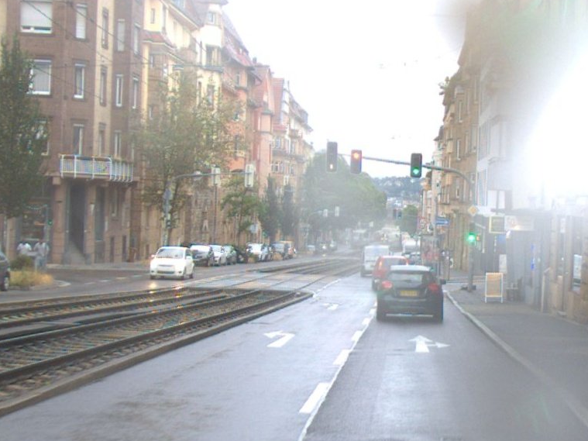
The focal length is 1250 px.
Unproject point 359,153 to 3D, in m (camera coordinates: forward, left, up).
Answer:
(55.78, -2.90, 2.85)

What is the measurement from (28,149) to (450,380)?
3564 centimetres

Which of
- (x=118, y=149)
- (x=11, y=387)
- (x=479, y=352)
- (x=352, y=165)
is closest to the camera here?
(x=11, y=387)

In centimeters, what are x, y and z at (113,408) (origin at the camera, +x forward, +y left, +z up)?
(1247, 175, -175)

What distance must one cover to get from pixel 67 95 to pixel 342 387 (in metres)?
60.3

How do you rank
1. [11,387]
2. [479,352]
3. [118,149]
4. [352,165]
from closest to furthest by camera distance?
[11,387] → [479,352] → [352,165] → [118,149]

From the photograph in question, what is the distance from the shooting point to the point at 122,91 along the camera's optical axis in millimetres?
79007

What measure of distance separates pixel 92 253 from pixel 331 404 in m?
62.0

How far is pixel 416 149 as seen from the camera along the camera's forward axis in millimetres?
55505

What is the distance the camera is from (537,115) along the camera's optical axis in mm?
46041

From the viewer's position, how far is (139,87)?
81427 mm

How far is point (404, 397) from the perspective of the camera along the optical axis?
44.6ft

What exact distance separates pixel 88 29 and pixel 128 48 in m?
5.16

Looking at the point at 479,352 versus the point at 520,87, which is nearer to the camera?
the point at 479,352

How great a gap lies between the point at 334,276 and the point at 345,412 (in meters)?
54.7

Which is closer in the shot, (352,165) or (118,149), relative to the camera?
(352,165)

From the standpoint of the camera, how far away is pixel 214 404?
12965mm

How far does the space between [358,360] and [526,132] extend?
3055 centimetres

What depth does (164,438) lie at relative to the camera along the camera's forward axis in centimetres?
1047

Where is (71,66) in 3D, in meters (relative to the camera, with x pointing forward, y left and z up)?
(73.17, 12.45, 8.27)

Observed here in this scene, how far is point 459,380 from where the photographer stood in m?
15.4

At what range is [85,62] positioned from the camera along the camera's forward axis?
73817 millimetres
